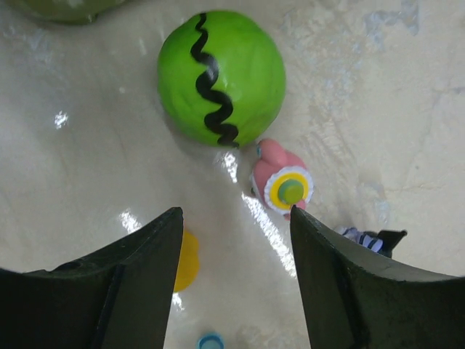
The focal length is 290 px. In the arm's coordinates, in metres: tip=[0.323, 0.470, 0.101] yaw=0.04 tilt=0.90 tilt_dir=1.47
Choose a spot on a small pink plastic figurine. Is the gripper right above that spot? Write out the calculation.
Small pink plastic figurine: pixel (283, 185)
Spot straight below the gripper: (219, 202)
Offset right in the picture: about 0.035 m
Offset up in the picture: about 0.015 m
Picture right, in the arm's axes = (cos(yaw), sin(yaw)) = (cos(0.04), sin(0.04)) = (0.999, 0.040)
Picture up, in the arm's axes = (-sin(yaw), cos(yaw)) = (-0.040, 0.999)
Move = offset right * picture right + offset up * picture up = 0.035 * (0.999, 0.040) + 0.015 * (-0.040, 0.999) = (0.034, 0.016) m
Goal = tip + move = (0.323, 0.470) + (0.034, 0.016) = (0.357, 0.486) m
Distance to move = sqrt(0.034^2 + 0.016^2) = 0.038 m
Lined up (within 0.02 m)? 0.038 >= 0.02, so no
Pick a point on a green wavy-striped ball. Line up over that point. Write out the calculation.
Green wavy-striped ball: pixel (221, 76)
Spot straight below the gripper: (219, 202)
Offset right in the picture: about -0.007 m
Offset up in the picture: about 0.070 m
Picture right, in the arm's axes = (cos(yaw), sin(yaw)) = (cos(0.04), sin(0.04)) = (0.999, 0.040)
Picture up, in the arm's axes = (-sin(yaw), cos(yaw)) = (-0.040, 0.999)
Move = offset right * picture right + offset up * picture up = -0.007 * (0.999, 0.040) + 0.070 * (-0.040, 0.999) = (-0.010, 0.070) m
Goal = tip + move = (0.323, 0.470) + (-0.010, 0.070) = (0.313, 0.540) m
Distance to move = sqrt((-0.010)^2 + 0.070^2) = 0.071 m
Lined up before the move (within 0.02 m)? 0.071 >= 0.02, so no
